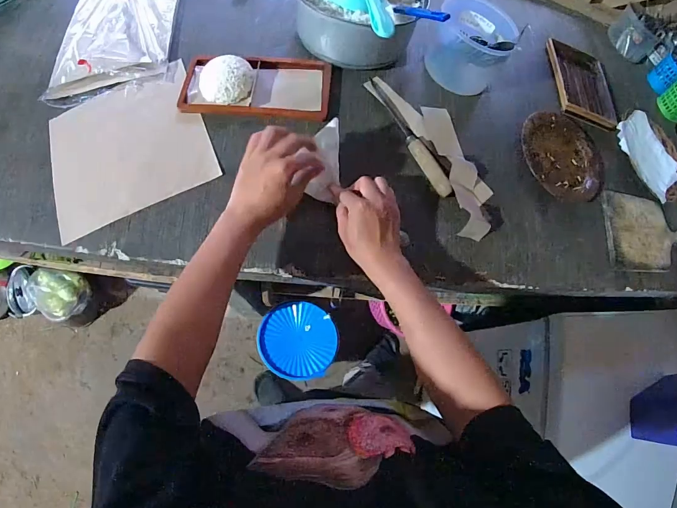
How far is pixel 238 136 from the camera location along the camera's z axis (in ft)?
1.911

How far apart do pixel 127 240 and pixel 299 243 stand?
0.259m

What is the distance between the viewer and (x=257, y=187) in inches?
17.38

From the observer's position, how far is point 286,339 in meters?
1.229

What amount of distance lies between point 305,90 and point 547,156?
1.484 feet

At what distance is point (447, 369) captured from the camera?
0.403 meters

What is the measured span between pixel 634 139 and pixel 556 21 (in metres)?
0.396

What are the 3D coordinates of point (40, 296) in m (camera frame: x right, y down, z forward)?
(-1.067, 0.170, 1.063)

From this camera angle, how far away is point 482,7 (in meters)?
0.572

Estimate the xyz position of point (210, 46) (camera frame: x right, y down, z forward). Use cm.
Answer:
(-23.7, -38.8, 61.3)

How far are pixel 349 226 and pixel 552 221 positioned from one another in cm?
38.0

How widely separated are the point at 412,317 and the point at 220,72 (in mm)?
471

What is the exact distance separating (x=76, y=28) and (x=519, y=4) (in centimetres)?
109.7

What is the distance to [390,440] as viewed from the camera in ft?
1.135

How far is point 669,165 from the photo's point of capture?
67.8 cm

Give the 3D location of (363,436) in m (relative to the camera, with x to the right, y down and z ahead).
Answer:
(0.027, 0.187, 0.360)

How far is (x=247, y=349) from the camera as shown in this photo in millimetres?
1405

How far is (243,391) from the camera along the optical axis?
1.345 m
